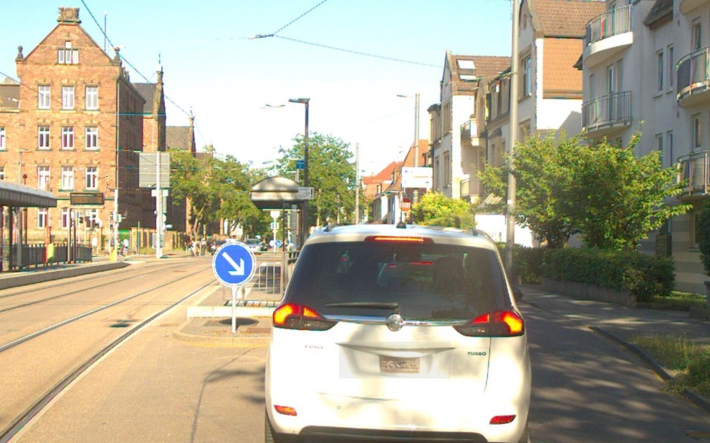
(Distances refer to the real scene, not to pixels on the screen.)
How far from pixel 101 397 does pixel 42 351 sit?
4.34 meters

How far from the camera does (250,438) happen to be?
7.73 m

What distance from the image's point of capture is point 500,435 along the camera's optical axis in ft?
20.3

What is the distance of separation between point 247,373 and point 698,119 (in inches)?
896

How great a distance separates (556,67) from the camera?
5012cm

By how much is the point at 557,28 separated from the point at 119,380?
43180 mm

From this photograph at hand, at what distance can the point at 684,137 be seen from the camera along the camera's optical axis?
30.9 m

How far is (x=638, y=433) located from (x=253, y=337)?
24.1 ft

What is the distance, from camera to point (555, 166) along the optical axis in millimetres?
30976

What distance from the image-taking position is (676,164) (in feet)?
96.4

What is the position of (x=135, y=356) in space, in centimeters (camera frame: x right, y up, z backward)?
(-289, -169, -1304)

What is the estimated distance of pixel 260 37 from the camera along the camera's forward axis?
21.3 meters

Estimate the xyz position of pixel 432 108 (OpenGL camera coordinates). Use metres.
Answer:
(5.91, 8.16, -75.44)

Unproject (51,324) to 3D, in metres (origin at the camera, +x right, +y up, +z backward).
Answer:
(-5.38, -1.75, -17.58)

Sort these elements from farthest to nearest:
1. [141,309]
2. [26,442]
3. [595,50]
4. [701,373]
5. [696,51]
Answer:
[595,50], [696,51], [141,309], [701,373], [26,442]

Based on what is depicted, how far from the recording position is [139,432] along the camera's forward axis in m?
8.05

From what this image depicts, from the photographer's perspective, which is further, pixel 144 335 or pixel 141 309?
pixel 141 309

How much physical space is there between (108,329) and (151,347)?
3.42 meters

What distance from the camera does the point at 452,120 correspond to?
221 ft

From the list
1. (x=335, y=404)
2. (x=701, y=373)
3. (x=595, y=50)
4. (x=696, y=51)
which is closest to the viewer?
(x=335, y=404)

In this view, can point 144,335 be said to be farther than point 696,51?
No

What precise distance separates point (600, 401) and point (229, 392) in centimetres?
374

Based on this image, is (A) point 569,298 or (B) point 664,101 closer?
(A) point 569,298
